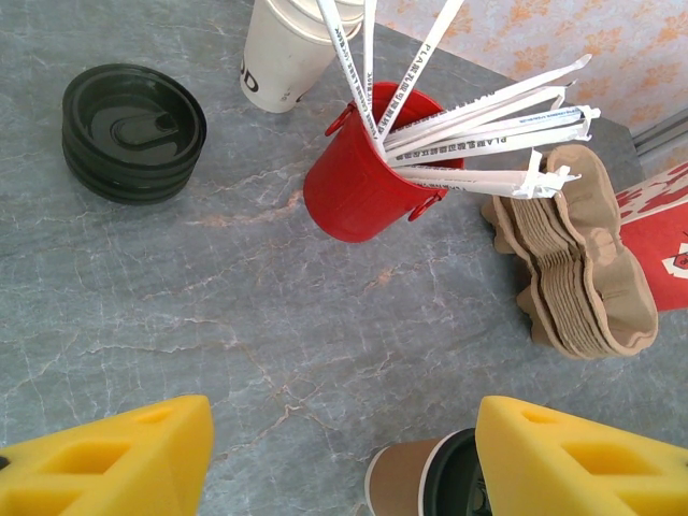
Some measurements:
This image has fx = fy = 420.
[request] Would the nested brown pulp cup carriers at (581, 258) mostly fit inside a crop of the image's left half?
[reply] No
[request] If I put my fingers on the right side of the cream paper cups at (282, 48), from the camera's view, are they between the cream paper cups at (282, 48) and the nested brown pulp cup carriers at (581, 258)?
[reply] Yes
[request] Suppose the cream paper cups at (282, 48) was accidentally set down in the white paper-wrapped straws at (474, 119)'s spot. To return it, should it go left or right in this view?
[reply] Left
